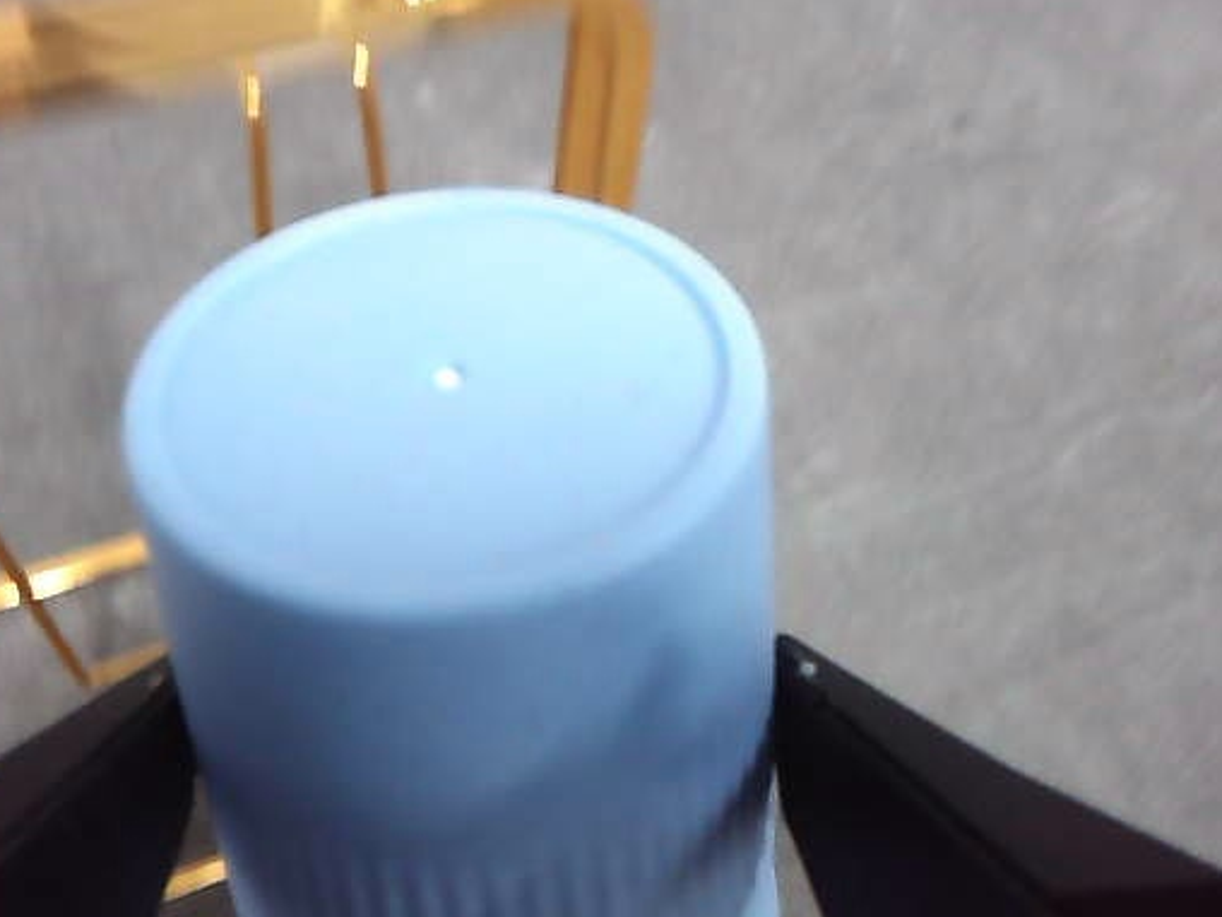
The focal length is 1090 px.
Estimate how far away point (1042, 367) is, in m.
0.336
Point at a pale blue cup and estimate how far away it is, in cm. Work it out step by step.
Pixel: (448, 441)
Opposite edges: (165, 618), (771, 608)
Span in the image = √((771 − 165)² + (618 − 608)²) = 606 px
Actual span ≈ 5.4 cm
Distance from the camera = focal length × actual span ÷ span in the image = 1090 × 5.4 ÷ 606 = 9.7 cm
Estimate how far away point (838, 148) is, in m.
0.405
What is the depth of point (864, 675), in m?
0.268
